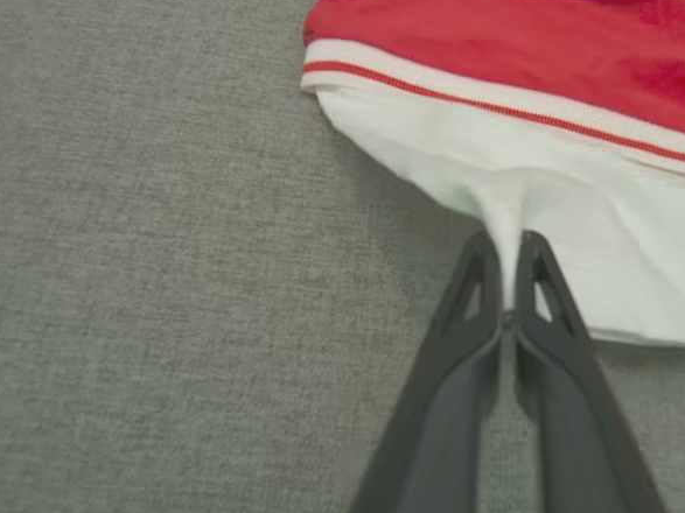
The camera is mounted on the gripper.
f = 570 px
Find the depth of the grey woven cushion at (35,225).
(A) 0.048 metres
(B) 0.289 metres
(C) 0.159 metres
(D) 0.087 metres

(C) 0.159 metres

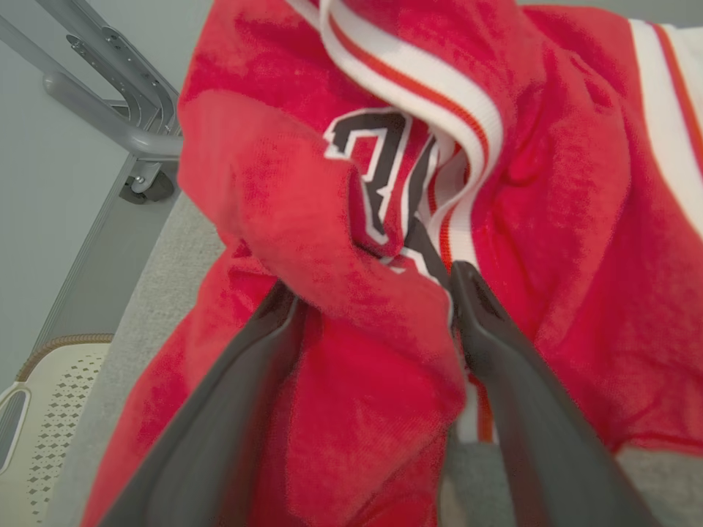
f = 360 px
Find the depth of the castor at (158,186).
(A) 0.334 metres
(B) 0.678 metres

(B) 0.678 metres

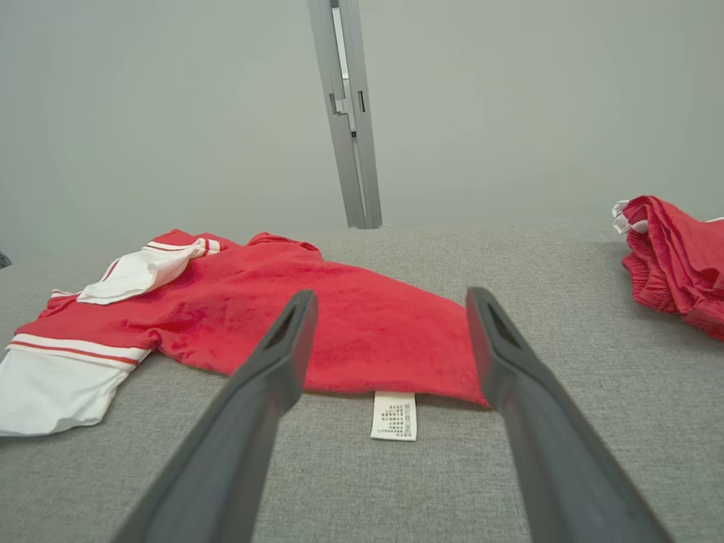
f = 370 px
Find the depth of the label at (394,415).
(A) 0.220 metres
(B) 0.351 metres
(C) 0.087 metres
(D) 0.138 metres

(A) 0.220 metres

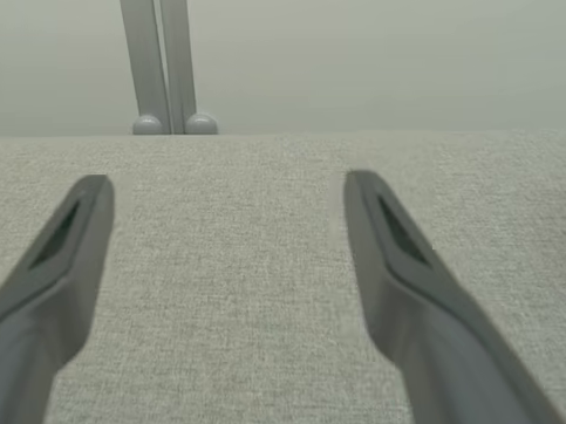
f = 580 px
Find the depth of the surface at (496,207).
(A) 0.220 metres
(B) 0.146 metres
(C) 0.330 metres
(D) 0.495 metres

(C) 0.330 metres

